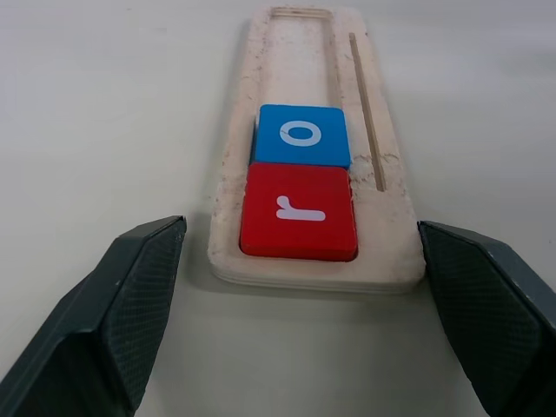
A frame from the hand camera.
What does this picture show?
A pale wooden tray holding a blue block and a red block lies on a light surface, with two dark gripper fingers on either side of its near end.
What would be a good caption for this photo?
Gripper fingers beside a wooden tray with two numbered blocks.
Looking at this photo, is the point at <221, 367> or the wooden tray at <292, 61> farther from where the picture was taken? Return JSON.
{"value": "wooden tray at <292, 61>"}
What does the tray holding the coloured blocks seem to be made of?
Light-coloured wood
Camera distance of the point at <544, 294> in mm? Return JSON.
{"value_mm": 62}
At what distance from the camera does the point at <228, 208> appear in mm? Return JSON.
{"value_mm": 100}
